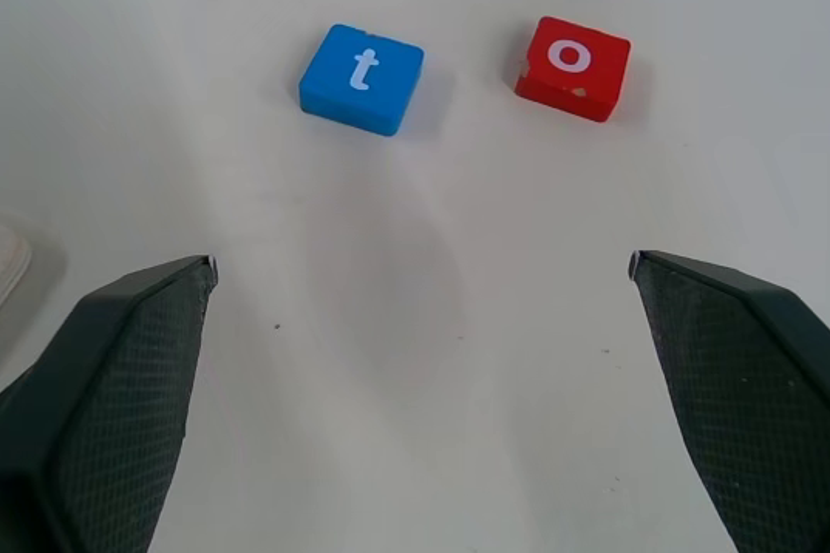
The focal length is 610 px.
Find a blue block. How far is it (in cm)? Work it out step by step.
Location: (359, 82)
Edge pixels: (310, 64), (411, 94)
Apparent span = √((411 - 310)² + (94 - 64)²) = 105 px
True span ≈ 3.2 cm
Depth = focal length · true span / apparent span = 610 · 3.2 / 105 = 18.6 cm
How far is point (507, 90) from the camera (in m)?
0.192
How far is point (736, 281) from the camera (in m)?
0.078
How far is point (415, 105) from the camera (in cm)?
18.9
